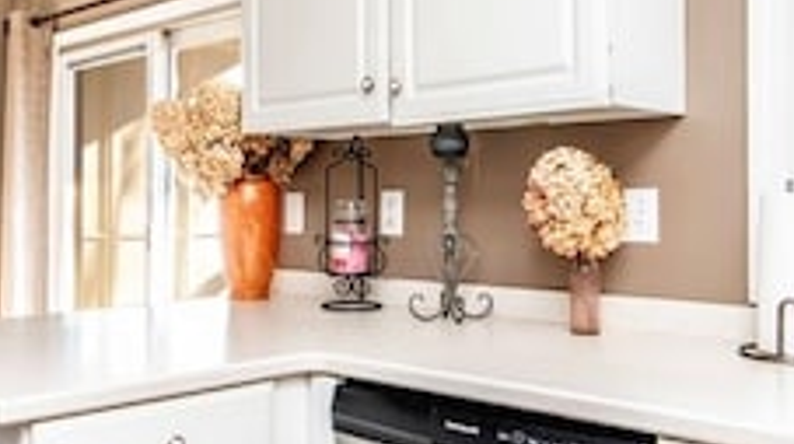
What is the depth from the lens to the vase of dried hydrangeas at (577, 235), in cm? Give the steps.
Edge pixels: (574, 146), (574, 335)
Real size across the view ≈ 38.2 cm
Size in the image = 335 − 146 = 189 px
Focal length ≈ 920 px
Depth = focal length × real size / size in the image = 920 × 38.2 / 189 = 185.9 cm
